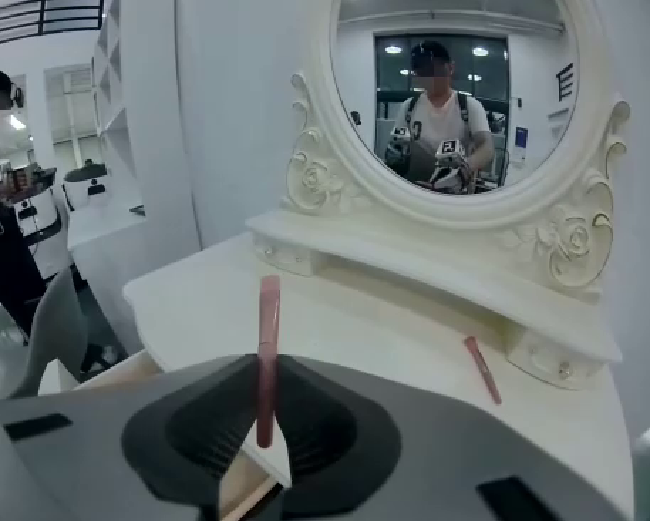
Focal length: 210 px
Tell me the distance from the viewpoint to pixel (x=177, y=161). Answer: 75.9 cm.
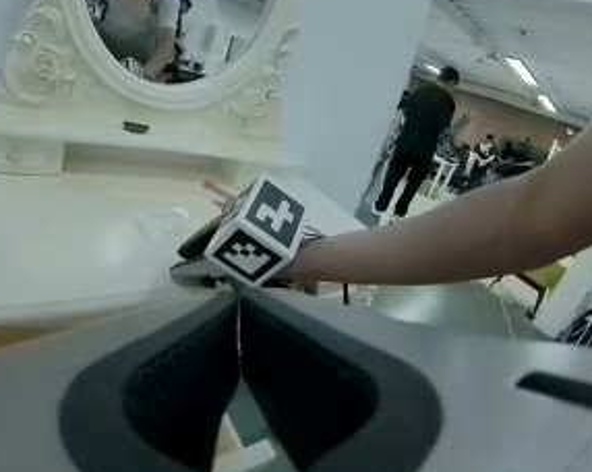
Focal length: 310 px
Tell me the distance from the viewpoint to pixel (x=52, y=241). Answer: 35.8 cm.
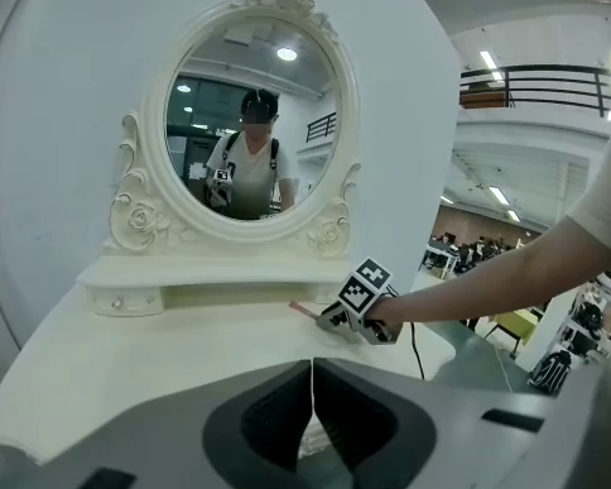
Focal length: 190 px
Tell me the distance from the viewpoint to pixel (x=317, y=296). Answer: 51.8 cm.
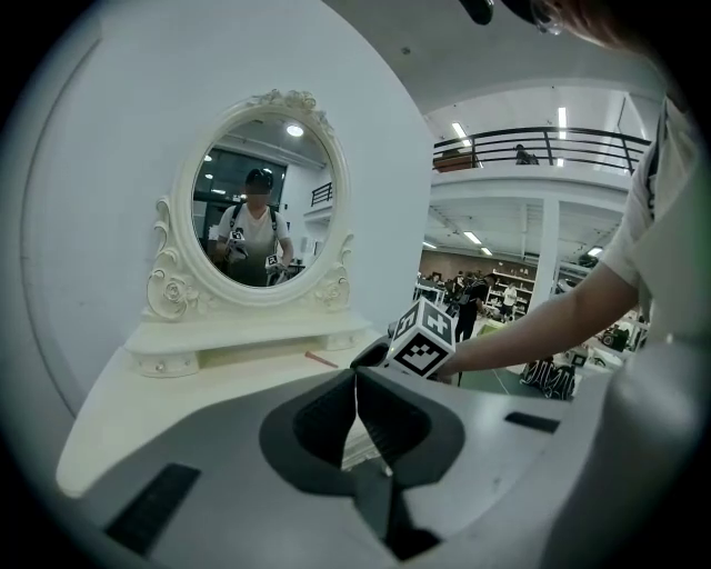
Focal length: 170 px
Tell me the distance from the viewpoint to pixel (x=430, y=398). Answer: 6.4 cm.
